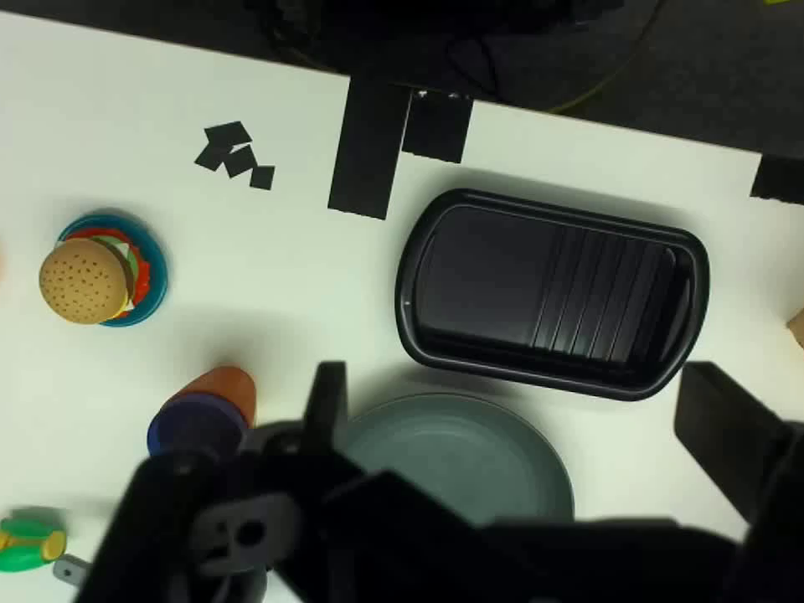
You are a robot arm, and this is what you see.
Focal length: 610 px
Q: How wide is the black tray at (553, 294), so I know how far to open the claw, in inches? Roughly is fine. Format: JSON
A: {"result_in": 6}
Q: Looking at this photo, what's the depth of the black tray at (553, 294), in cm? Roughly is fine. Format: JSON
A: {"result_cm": 53}
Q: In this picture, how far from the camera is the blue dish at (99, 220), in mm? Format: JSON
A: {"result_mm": 510}
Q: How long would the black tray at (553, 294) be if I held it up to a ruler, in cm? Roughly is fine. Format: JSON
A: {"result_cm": 26}
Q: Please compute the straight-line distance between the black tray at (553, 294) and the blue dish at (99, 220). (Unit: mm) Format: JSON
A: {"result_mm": 388}
